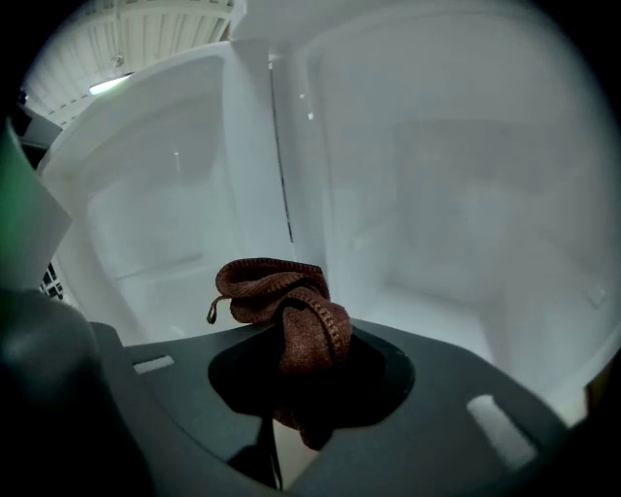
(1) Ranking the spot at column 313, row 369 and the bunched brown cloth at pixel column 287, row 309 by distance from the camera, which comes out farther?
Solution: bunched brown cloth at pixel column 287, row 309
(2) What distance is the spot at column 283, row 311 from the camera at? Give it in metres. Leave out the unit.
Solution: 0.090
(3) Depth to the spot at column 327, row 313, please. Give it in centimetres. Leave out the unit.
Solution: 7.6
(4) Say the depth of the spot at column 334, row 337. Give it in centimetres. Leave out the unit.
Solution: 6.8
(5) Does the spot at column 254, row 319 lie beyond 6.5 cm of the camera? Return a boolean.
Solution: true
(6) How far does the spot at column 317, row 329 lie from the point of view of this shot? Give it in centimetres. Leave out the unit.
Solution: 7.4
